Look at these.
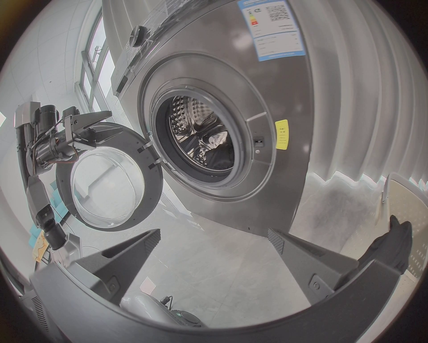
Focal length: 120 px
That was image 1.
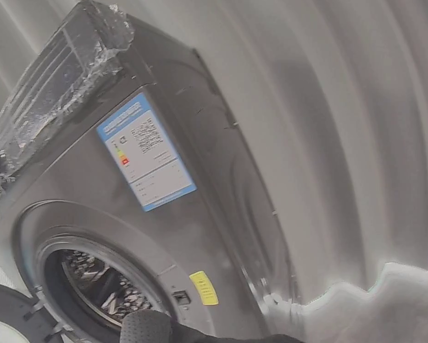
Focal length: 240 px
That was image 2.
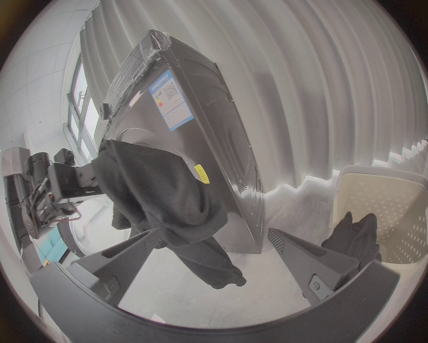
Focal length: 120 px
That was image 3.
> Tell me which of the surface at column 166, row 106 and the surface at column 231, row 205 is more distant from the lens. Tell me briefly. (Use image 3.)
The surface at column 231, row 205 lies farther out.
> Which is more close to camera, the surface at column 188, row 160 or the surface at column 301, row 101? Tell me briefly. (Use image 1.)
Looks like the surface at column 301, row 101.
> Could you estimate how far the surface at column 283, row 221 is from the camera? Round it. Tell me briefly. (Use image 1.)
That's 32 cm.
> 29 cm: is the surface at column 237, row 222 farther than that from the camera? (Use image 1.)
yes
